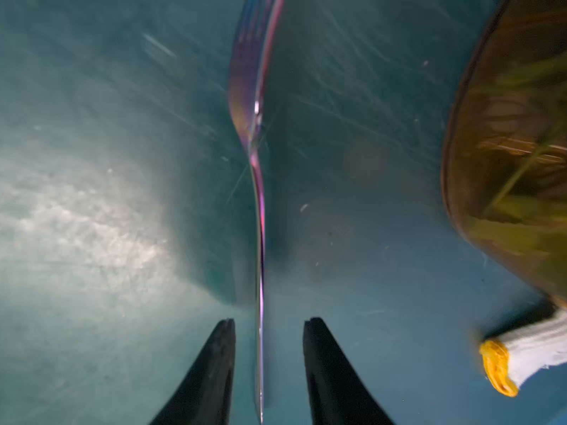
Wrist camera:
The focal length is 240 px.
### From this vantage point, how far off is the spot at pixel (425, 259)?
Around 13.2 centimeters.

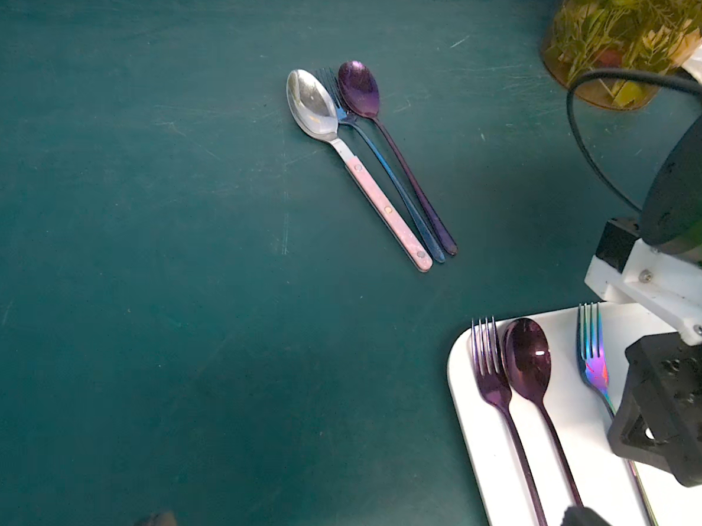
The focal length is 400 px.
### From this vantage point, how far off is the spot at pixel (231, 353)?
Around 26.6 centimeters.

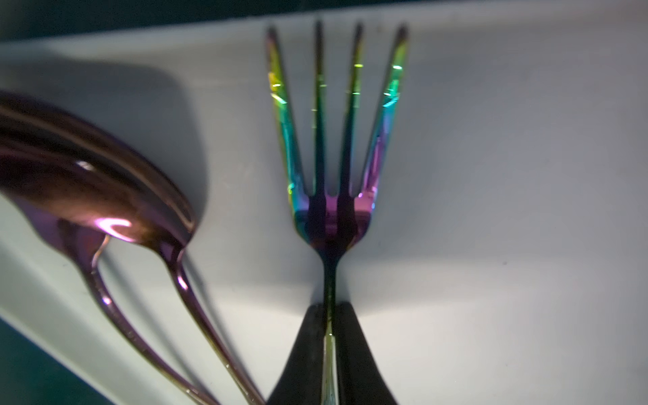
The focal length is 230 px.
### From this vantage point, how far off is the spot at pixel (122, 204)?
Around 6.2 centimeters.

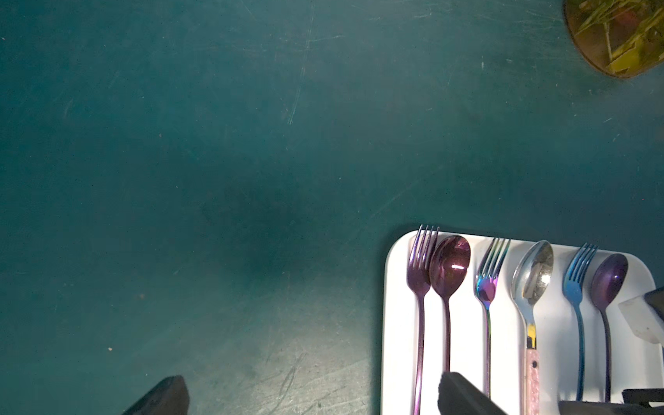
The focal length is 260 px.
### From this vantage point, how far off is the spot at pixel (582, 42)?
Around 35.4 centimeters.

